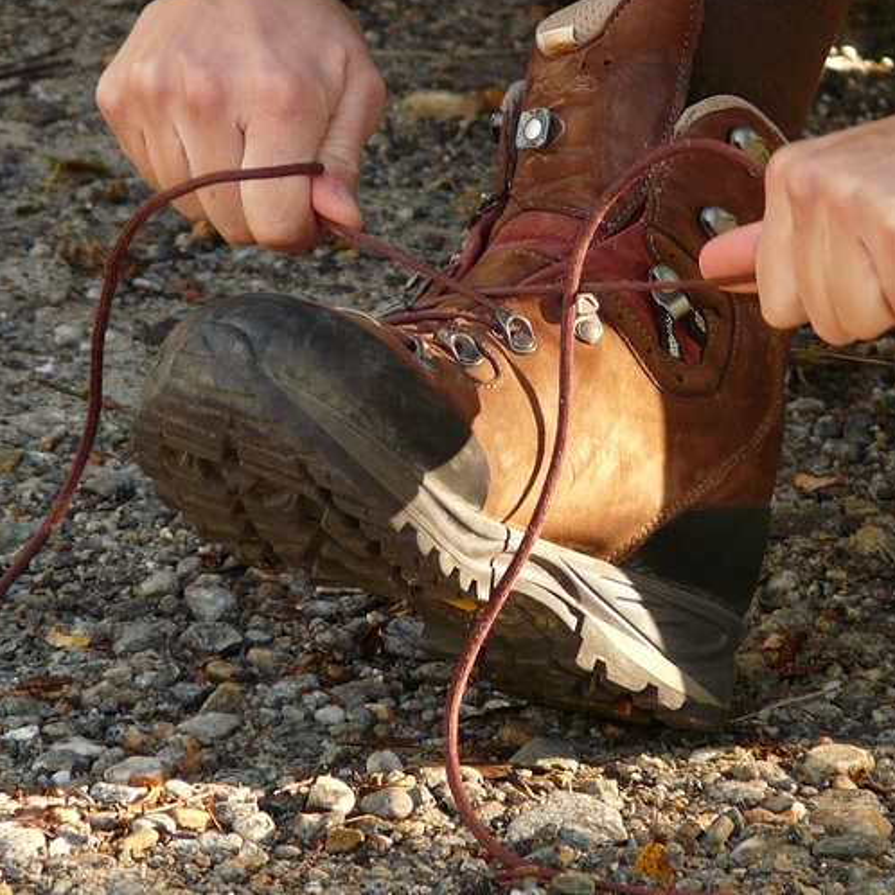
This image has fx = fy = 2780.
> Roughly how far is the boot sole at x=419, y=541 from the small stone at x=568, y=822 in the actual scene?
Around 11.5 cm
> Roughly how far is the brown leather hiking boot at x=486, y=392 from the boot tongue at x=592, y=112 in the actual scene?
Around 13.6 cm
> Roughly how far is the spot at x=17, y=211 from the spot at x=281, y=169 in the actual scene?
Around 46.2 cm
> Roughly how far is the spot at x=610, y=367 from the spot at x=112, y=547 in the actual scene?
Around 24.5 cm
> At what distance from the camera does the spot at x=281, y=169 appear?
Around 100.2 cm
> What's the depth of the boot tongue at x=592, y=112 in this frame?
Around 106.2 cm
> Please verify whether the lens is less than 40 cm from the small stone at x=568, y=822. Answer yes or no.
No
